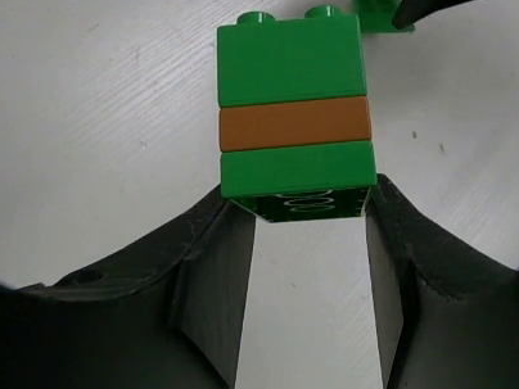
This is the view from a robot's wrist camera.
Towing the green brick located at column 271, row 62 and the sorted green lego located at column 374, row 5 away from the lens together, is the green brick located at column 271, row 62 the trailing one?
yes

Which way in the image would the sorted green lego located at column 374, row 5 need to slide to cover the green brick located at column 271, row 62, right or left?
left

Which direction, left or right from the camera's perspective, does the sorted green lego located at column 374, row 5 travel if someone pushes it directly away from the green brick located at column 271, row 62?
right

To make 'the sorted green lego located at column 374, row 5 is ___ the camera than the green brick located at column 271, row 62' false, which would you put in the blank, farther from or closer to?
closer to

